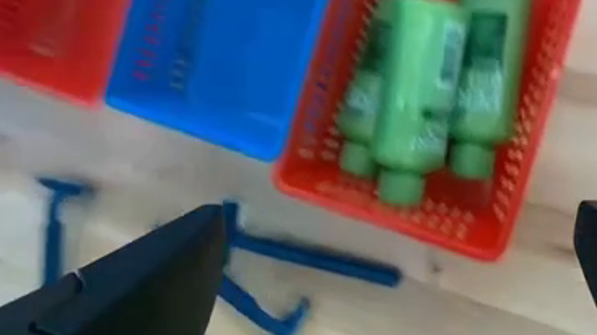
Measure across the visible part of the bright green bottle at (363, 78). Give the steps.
Actual size: about 7.9 cm
Endpoints: (352, 172), (370, 23)
Size in pixels = sqrt((370 - 352)^2 + (172 - 23)^2) = 150 px
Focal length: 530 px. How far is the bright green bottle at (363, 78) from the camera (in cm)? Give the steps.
Depth = focal length * actual size / size in pixels = 530 * 7.9 / 150 = 27.9 cm
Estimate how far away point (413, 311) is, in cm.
29.1
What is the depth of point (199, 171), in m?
0.333
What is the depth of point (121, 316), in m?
0.068
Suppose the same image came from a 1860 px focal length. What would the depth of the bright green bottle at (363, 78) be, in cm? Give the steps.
Depth = focal length * actual size / size in pixels = 1860 * 7.9 / 150 = 98.0 cm
